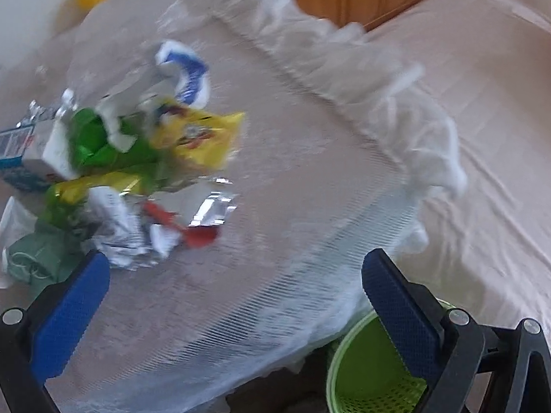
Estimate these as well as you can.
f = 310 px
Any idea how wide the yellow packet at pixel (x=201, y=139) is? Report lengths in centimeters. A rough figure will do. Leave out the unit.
4
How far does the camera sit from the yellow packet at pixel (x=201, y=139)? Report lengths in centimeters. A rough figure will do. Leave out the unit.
23
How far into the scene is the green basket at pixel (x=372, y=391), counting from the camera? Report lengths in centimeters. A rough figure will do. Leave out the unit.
49
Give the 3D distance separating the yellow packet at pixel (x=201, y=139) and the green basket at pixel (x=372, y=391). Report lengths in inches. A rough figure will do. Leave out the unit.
26
